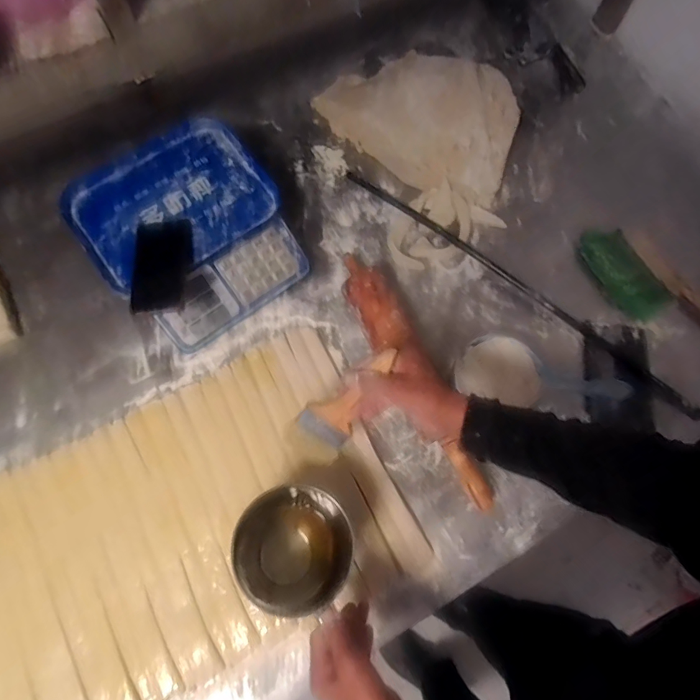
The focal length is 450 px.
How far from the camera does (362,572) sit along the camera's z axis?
25.55 inches

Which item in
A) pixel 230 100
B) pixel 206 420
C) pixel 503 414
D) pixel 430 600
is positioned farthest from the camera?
pixel 230 100

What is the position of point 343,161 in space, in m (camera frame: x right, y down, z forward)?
(-0.013, -0.380, 0.899)

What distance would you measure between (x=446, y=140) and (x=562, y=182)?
26.3 cm

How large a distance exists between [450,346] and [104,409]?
58.5 centimetres

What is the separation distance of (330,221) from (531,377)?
18.03 inches

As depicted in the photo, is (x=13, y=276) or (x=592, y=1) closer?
(x=13, y=276)

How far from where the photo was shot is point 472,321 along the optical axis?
79.2 centimetres

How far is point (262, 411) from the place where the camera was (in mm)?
719

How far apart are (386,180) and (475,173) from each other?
16.7 centimetres

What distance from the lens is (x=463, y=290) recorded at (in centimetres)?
81.5

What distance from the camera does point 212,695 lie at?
0.603 metres

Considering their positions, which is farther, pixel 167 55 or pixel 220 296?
pixel 220 296

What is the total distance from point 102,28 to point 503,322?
713mm

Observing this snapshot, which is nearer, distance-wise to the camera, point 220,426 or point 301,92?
point 220,426

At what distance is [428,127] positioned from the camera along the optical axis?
84.1 cm

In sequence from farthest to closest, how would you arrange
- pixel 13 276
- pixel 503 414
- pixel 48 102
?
1. pixel 13 276
2. pixel 48 102
3. pixel 503 414

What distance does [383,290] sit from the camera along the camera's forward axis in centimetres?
72.6

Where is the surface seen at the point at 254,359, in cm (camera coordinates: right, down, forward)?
(-16.1, 1.6, 75.1)

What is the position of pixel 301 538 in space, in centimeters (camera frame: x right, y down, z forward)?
(-6.7, 26.2, 61.8)

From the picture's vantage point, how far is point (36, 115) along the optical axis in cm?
57.0

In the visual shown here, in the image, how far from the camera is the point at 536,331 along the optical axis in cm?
78.5

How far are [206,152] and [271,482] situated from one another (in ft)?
1.844
